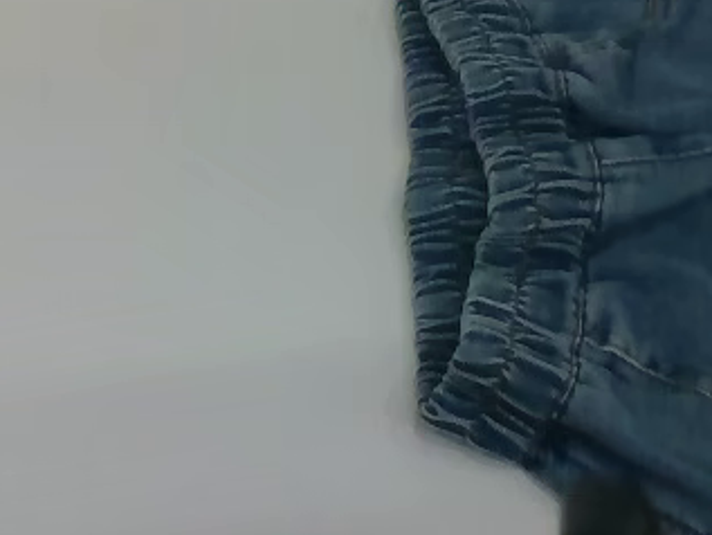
Input: Distance between the waistband near (493, 232) and the surface at (466, 367) please
(A) 2.4 inches
(B) 3.9 inches
Output: A
Input: When you look at this picture and think about how far things are from the camera, which would you say is nearer, the surface at (353, 79) or the surface at (551, 302)?
(A) the surface at (551, 302)
(B) the surface at (353, 79)
Output: A
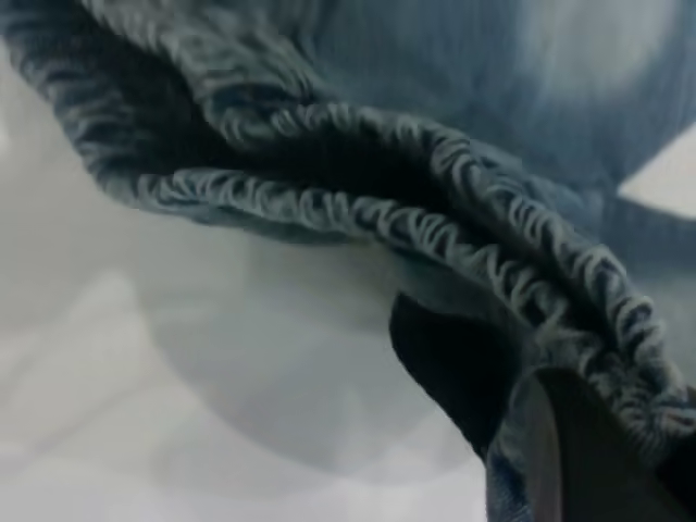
Input: Distance between the surface at (239, 285) and the surface at (606, 438) please
(A) 8.6 inches
(B) 37.0 inches
(C) 17.9 inches
(D) 76.7 inches
Output: A
Input: When you look at this picture and think about how far things are from the camera, which would you say is nearer, the surface at (606, 438) or the surface at (239, 285)?
(A) the surface at (606, 438)
(B) the surface at (239, 285)
Output: A
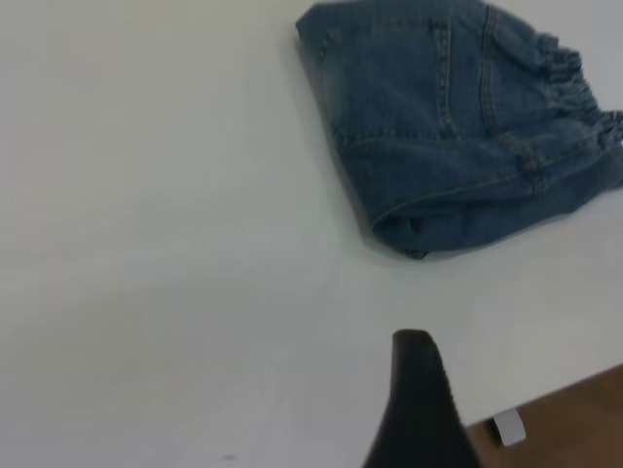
Input: Distance between the surface at (178, 411) and the pants near (458, 127) please
(A) 12.8 inches
(B) 6.3 inches
(C) 25.8 inches
(D) 52.0 inches
Output: A
